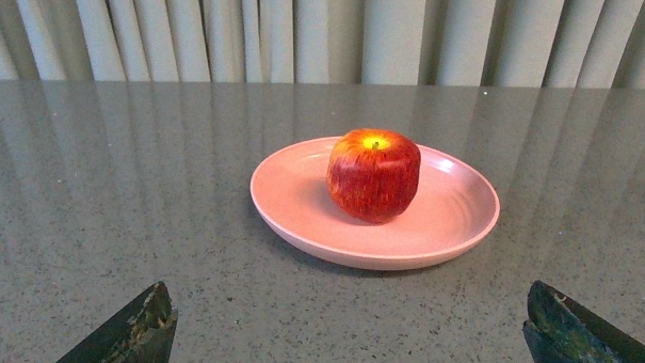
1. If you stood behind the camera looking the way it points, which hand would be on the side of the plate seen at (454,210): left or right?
right
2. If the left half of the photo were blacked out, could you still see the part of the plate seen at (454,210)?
yes
